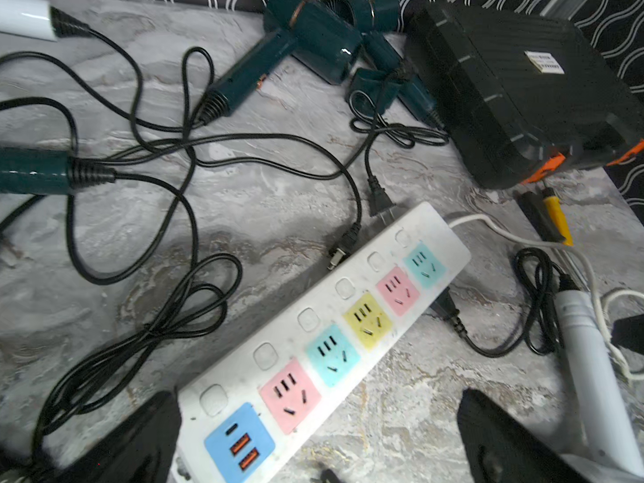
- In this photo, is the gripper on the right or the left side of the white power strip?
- right
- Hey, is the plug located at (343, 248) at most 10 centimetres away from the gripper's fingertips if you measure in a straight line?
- nope
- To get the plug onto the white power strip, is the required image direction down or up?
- down
